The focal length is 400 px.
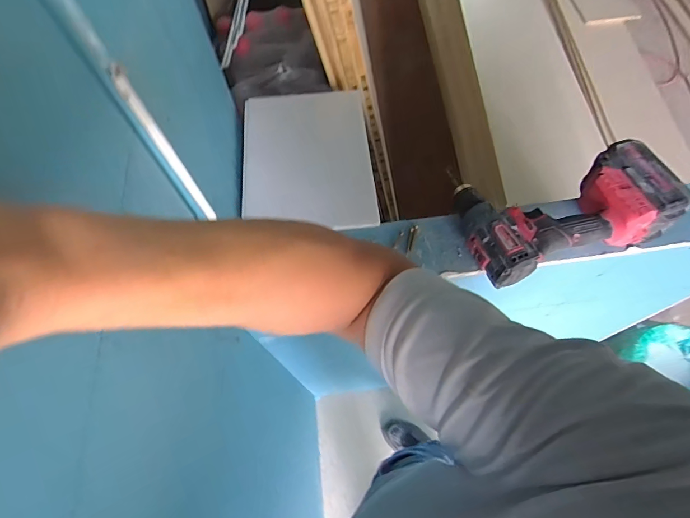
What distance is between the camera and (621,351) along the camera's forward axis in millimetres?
1190

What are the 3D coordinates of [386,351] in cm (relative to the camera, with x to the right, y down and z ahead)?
(2.7, 6.1, 25.9)

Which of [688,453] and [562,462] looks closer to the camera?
[688,453]

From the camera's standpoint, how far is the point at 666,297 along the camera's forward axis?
78.2cm

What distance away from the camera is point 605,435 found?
17.8 centimetres

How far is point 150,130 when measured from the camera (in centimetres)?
34.7

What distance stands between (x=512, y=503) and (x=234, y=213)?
47.4cm

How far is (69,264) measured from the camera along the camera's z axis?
159 millimetres

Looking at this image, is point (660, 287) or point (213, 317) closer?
point (213, 317)

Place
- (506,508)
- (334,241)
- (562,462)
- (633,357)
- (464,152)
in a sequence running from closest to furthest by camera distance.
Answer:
1. (562,462)
2. (506,508)
3. (334,241)
4. (633,357)
5. (464,152)

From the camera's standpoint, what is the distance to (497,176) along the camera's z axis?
1.232 meters

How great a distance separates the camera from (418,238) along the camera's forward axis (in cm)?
55.2

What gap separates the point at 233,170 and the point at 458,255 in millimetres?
346

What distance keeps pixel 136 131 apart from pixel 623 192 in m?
0.541

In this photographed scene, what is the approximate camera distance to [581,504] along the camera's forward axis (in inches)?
6.80

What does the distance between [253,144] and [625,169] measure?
20.17 inches

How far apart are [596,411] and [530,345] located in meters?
0.053

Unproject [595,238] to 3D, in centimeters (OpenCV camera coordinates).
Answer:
(32.1, -2.6, 49.9)

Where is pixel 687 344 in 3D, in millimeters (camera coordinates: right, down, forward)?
(1008, 251, 1140)

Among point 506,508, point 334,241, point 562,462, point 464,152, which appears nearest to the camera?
point 562,462

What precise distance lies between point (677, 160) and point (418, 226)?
1949 millimetres

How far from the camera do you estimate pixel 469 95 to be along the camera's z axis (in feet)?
5.026
